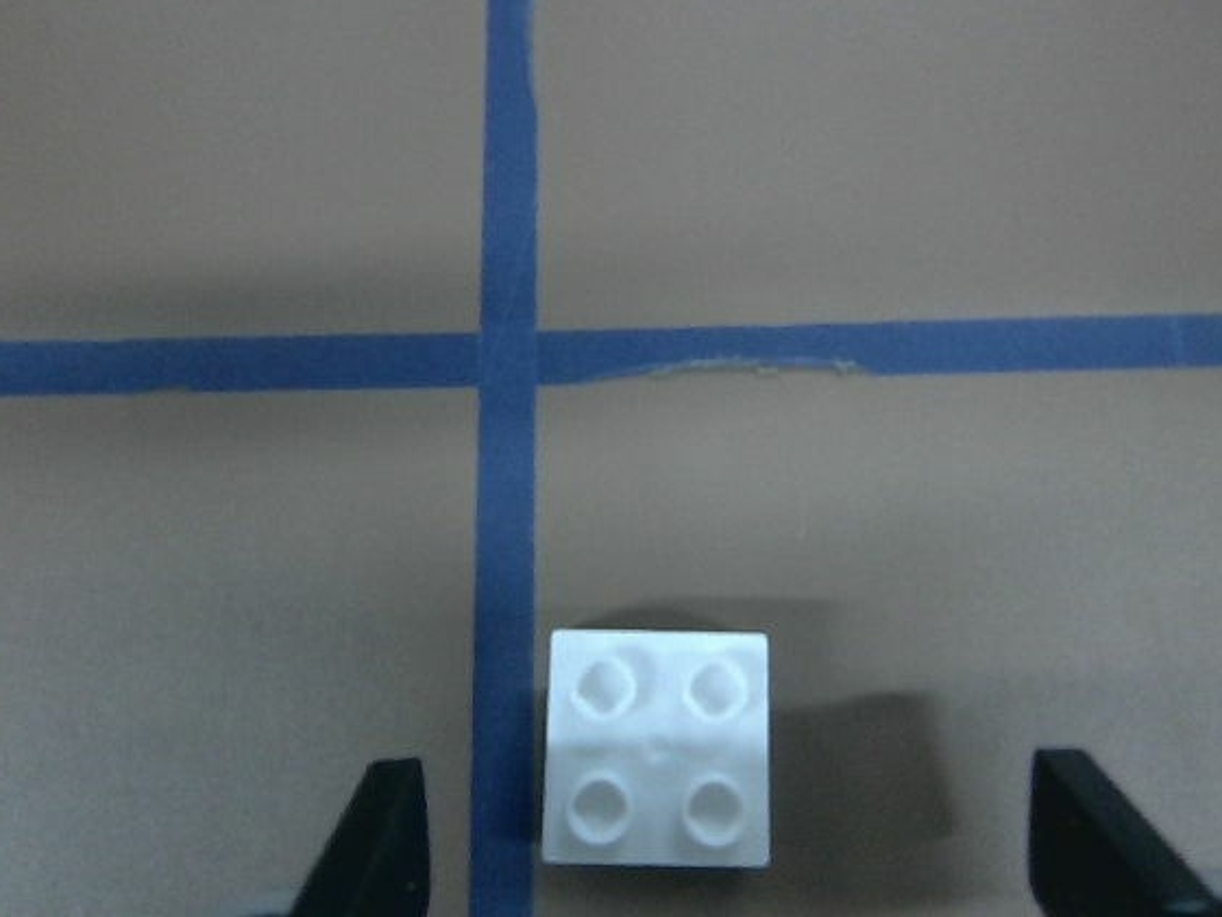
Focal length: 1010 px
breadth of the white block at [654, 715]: 0.031 m
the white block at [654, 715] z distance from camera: 0.142 m
